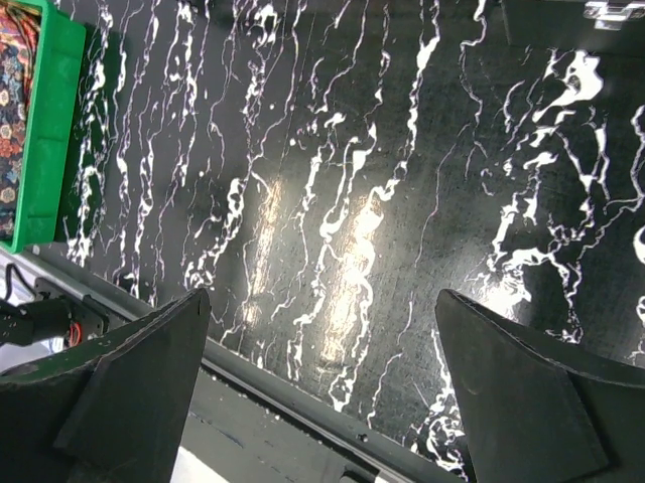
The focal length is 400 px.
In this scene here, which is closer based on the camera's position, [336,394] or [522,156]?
[522,156]

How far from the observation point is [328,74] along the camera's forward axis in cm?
39.4

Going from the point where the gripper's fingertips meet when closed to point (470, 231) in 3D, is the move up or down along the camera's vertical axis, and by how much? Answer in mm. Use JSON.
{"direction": "up", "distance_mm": 31}

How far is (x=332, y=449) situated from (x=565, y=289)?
27.9 cm

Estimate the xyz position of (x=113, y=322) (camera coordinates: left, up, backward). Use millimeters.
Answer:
(318, -115, -584)

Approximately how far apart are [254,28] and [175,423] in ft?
1.423

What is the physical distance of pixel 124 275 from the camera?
568 millimetres

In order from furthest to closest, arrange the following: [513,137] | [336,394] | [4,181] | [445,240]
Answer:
[4,181]
[336,394]
[445,240]
[513,137]

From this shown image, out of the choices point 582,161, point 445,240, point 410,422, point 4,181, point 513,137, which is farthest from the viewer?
point 4,181

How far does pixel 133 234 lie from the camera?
1.812 ft

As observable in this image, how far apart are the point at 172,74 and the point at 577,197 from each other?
1.549 feet

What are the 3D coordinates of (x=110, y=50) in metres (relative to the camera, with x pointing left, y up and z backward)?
(0.308, 0.278, -0.556)

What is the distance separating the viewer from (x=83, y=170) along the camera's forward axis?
60.3cm

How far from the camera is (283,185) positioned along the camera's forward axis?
42.6cm

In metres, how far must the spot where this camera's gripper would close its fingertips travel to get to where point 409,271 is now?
0.229

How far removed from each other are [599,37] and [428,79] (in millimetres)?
125

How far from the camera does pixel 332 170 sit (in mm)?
397

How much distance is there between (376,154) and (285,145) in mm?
105

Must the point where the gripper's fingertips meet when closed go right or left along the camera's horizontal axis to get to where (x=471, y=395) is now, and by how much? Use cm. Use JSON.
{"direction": "right", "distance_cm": 4.4}

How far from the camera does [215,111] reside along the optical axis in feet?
1.533

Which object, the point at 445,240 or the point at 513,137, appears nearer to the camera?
the point at 513,137

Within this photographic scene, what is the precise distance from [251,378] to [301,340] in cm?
9.5

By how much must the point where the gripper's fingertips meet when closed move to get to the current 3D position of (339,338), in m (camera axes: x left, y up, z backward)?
(-0.015, -0.076, -0.255)

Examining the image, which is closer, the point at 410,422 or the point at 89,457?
the point at 89,457

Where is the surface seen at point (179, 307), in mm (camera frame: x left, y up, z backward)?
(45, -19, -122)

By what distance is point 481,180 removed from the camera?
0.331 metres

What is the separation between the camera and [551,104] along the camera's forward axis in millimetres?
303
